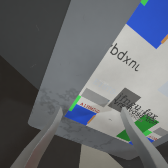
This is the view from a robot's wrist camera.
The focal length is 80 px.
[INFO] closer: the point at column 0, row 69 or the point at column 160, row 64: the point at column 160, row 64
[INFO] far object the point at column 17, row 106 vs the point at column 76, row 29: the point at column 17, row 106
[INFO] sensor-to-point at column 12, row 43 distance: 4.5 inches
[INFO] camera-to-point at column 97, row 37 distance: 3.8 inches
